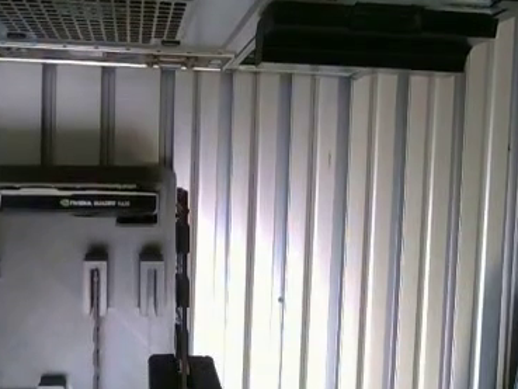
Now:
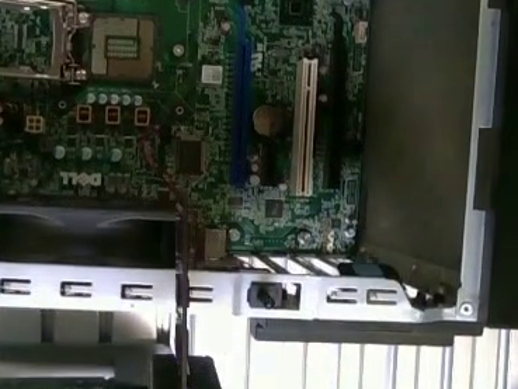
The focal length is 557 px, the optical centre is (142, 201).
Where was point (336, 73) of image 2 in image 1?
out of view
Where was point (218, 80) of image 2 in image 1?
out of view
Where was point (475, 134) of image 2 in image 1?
out of view
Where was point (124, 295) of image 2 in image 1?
out of view
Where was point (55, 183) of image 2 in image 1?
out of view
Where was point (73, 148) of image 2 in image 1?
out of view
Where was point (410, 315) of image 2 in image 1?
out of view
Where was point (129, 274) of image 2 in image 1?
out of view
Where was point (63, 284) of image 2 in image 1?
out of view
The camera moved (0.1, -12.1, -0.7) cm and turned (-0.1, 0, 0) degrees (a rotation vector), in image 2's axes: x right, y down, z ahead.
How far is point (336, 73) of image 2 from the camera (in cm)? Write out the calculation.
In image 1: out of view, so can't triangulate
Depth by eye ≈ 35.4 cm
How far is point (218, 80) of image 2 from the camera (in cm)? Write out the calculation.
In image 1: out of view, so can't triangulate
Depth by eye ≈ 35.4 cm
